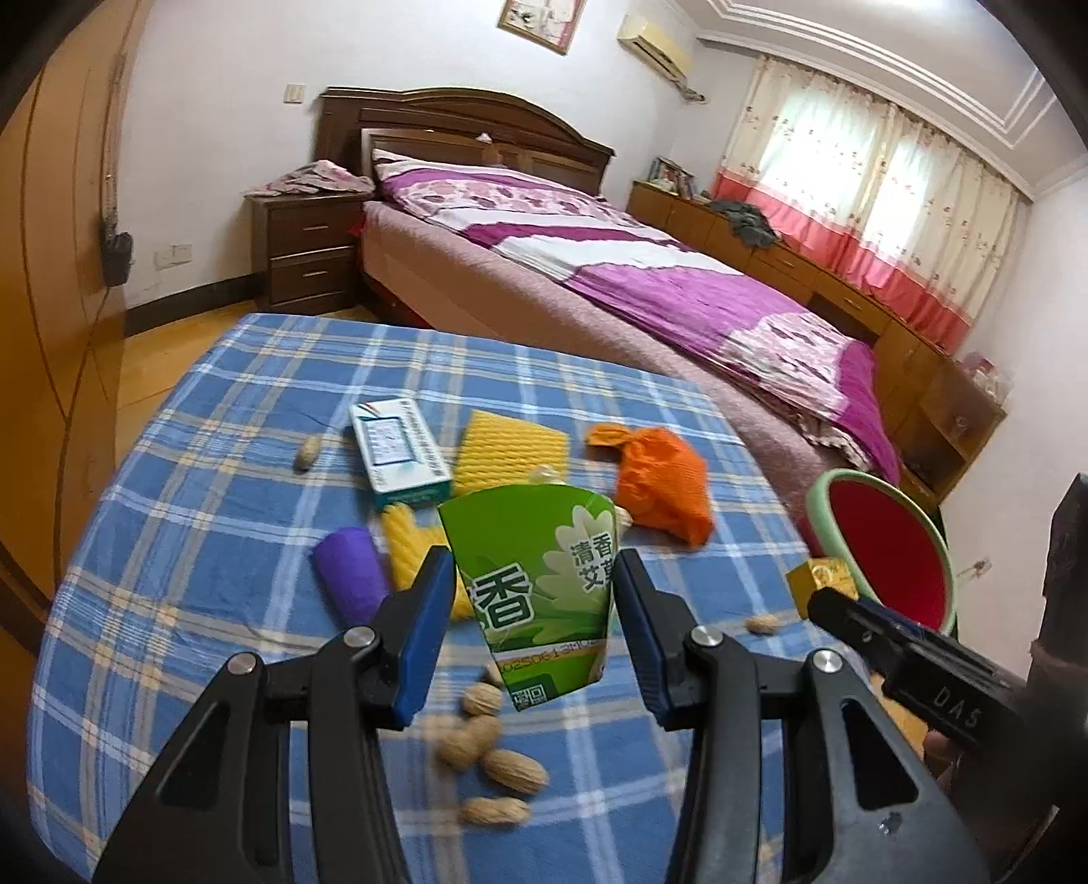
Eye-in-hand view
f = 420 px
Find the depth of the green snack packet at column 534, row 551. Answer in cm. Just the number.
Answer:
11.5
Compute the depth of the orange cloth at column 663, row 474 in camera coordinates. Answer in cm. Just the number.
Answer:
27.1
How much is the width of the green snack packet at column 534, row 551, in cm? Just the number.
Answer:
4.1
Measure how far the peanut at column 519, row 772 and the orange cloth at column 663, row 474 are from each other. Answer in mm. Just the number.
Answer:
201
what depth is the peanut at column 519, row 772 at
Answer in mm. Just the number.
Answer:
138
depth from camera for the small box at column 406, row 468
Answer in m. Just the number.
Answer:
0.248
